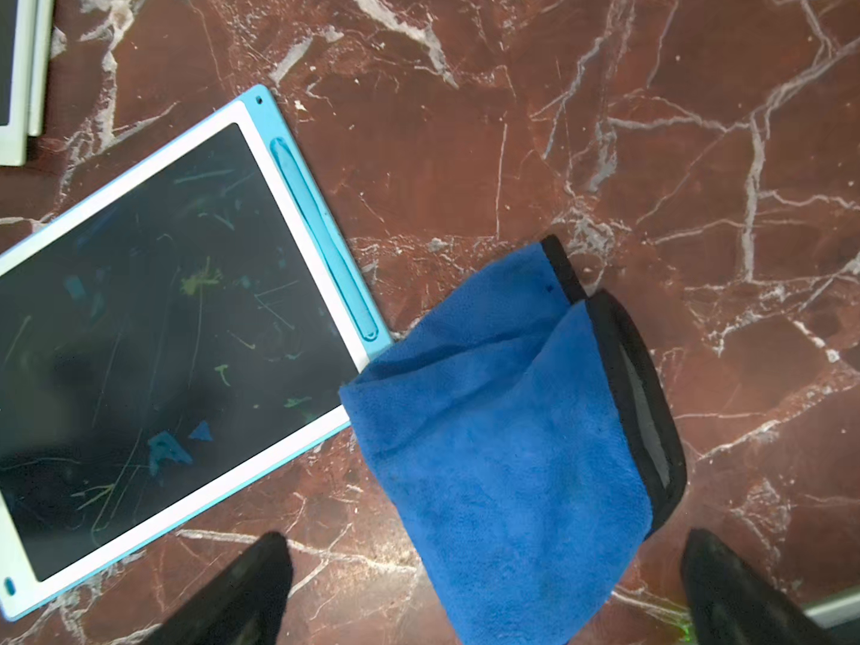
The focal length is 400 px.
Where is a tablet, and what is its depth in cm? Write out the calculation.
Pixel: (140, 358)
Edges: (57, 218), (221, 498)
Apparent size = √((221 - 57)² + (498 - 218)²) = 324 px
Real size ≈ 19.3 cm
Depth = focal length × real size / apparent size = 400 × 19.3 / 324 = 23.8 cm
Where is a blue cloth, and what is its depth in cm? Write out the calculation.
Pixel: (483, 410)
Edges: (403, 522), (617, 408)
Apparent size = √((617 - 403)² + (522 - 408)²) = 242 px
Real size ≈ 11.8 cm
Depth = focal length × real size / apparent size = 400 × 11.8 / 242 = 19.5 cm
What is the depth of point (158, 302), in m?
0.244
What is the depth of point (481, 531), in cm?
19.6
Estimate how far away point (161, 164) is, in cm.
24.5
